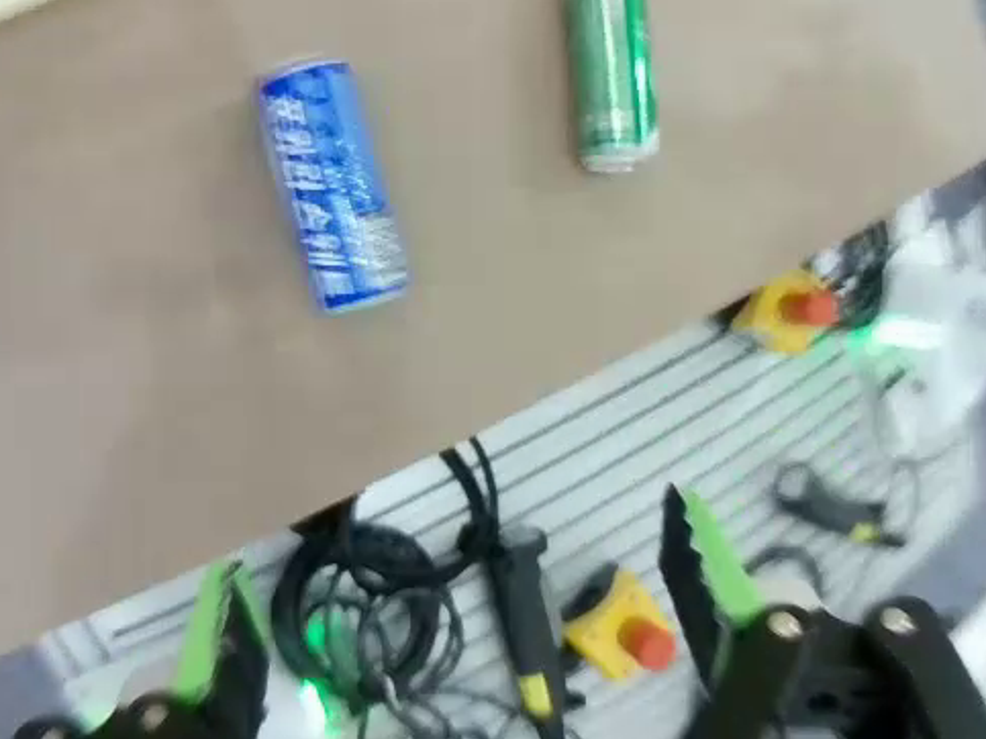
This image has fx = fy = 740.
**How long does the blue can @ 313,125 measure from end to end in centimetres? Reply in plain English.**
My estimate is 13.1 centimeters.

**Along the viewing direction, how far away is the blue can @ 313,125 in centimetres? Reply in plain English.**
Roughly 36.8 centimeters.

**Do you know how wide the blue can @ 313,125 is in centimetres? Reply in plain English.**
Roughly 5.1 centimeters.

